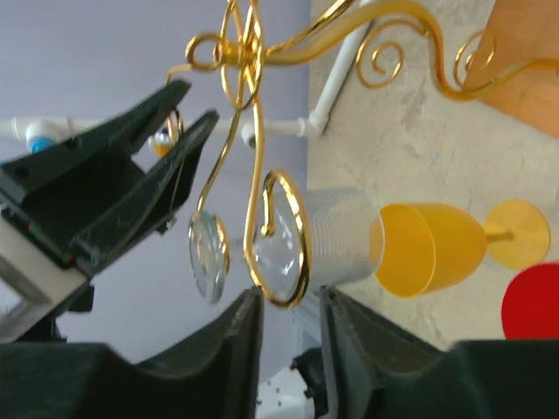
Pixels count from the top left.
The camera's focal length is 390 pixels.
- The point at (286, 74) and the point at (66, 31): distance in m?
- roughly 0.368 metres
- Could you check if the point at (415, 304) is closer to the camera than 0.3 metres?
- nope
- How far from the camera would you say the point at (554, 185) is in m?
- Around 0.358 metres.
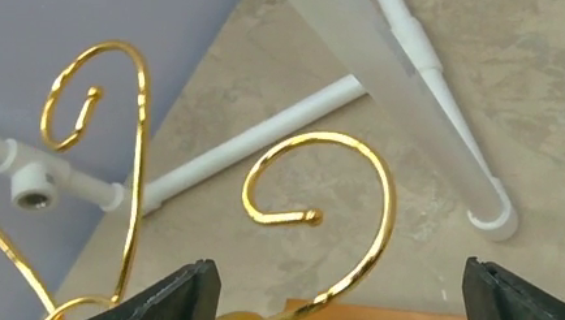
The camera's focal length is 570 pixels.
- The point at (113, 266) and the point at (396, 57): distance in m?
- roughly 0.516 metres
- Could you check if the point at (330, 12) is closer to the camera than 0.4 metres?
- yep
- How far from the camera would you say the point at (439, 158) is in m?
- Around 0.329 metres.
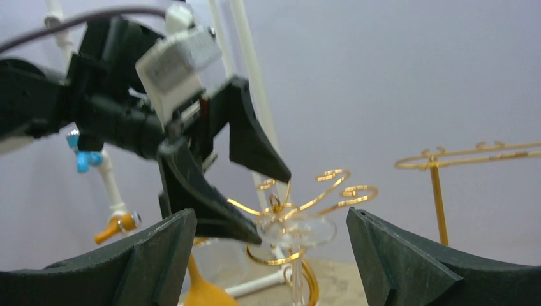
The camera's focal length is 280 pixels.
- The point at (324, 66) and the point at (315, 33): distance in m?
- roughly 0.087 metres
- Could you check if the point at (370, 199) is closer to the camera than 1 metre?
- yep
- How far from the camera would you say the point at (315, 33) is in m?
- Around 0.703 metres.
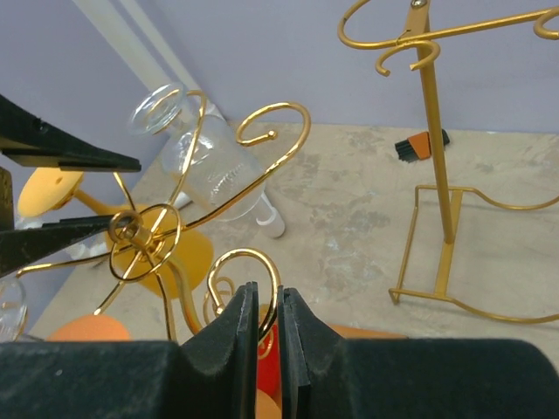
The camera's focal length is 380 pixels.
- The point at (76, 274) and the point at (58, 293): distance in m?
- roughly 0.052 metres
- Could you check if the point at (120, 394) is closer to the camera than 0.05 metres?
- yep
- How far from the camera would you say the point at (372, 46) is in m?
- Around 0.232 metres.
